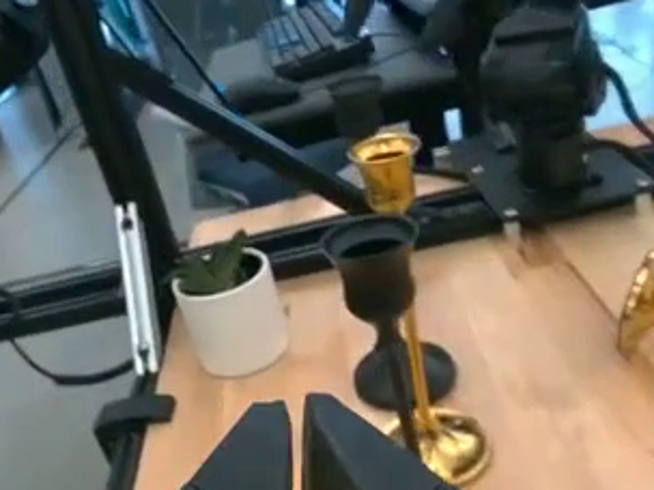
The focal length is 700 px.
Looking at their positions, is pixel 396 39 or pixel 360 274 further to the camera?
pixel 396 39

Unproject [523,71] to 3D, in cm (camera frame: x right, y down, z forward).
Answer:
(15.0, -13.3, 58.2)

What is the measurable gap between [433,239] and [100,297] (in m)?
0.319

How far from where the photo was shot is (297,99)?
0.932m

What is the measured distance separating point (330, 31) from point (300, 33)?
73 mm

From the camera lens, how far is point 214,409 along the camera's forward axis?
1.619 feet

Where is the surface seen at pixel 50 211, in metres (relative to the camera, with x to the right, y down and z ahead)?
(-1.493, -0.183, 3.630)

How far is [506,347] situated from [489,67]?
0.782 feet

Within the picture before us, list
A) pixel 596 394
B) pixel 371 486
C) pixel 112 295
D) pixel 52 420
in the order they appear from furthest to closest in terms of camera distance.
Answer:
pixel 52 420
pixel 112 295
pixel 596 394
pixel 371 486

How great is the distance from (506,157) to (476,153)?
3.9cm

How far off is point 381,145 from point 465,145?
1.497 ft

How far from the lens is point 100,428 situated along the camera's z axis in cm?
49.2

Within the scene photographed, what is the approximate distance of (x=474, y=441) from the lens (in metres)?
0.411

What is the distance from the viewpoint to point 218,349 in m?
0.515

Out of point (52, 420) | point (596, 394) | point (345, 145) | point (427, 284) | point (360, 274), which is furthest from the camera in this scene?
point (52, 420)

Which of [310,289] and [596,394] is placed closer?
[596,394]

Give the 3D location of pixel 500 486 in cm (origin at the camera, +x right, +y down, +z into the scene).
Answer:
(9.3, 13.2, 38.5)

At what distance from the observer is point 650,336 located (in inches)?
18.80

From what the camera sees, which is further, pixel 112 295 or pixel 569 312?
pixel 112 295

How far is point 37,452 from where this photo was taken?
1833mm

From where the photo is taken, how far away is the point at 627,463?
1.263 feet

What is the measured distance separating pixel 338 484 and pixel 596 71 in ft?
1.866

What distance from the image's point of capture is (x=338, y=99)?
2.958 feet
